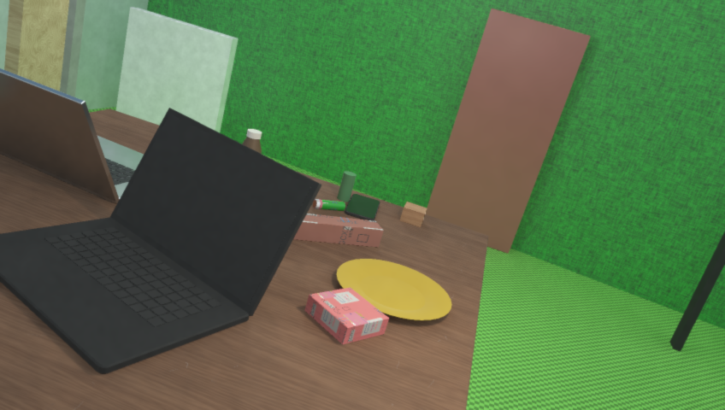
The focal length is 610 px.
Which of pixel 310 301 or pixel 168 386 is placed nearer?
pixel 168 386

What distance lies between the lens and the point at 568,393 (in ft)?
8.733

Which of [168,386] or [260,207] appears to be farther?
[260,207]

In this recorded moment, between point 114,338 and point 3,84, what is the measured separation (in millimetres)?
532

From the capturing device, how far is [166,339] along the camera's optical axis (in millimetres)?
751

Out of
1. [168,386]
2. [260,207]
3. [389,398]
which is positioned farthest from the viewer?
[260,207]

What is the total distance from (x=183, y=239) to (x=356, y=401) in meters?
0.375

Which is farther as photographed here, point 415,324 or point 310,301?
point 415,324

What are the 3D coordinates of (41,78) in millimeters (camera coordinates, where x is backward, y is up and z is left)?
(-2316, 479, 1211)

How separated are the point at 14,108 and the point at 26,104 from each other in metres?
0.040

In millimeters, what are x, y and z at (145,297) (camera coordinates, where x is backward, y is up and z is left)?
(-823, -124, 290)

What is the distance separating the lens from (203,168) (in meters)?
0.958

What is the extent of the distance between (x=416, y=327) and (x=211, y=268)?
0.331 metres

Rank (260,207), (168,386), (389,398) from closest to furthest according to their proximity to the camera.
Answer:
(168,386), (389,398), (260,207)

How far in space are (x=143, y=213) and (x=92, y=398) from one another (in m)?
0.401

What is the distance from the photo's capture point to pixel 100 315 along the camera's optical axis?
761 millimetres

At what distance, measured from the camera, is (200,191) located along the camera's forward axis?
0.949 meters

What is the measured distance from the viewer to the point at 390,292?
1052 mm

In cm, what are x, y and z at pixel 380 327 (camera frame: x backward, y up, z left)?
(-91.1, -18.2, -2.7)

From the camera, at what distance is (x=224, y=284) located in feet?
2.903

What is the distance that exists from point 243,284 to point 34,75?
1852 mm

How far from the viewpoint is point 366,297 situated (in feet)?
3.274

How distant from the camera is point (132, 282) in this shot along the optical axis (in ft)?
2.786
